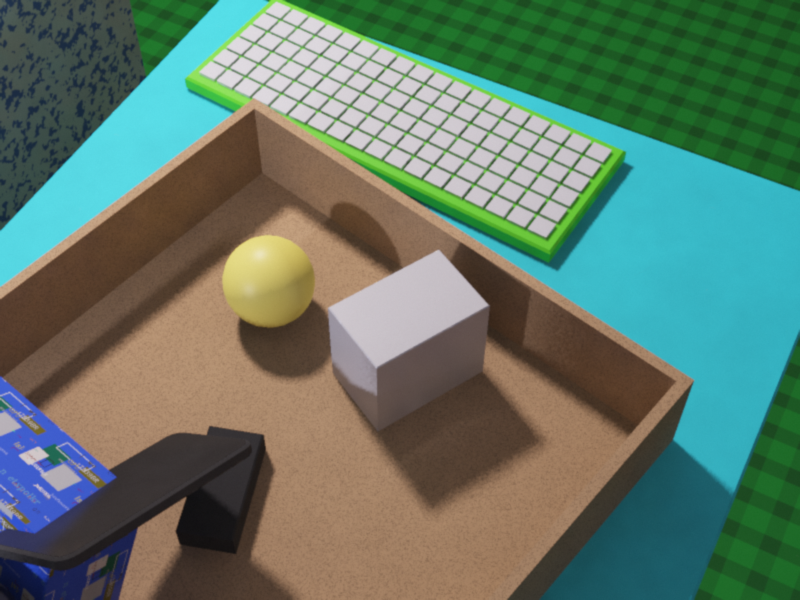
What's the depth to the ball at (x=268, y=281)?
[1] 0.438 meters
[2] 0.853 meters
[2]
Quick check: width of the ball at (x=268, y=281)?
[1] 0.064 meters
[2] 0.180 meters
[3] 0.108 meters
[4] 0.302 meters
[1]
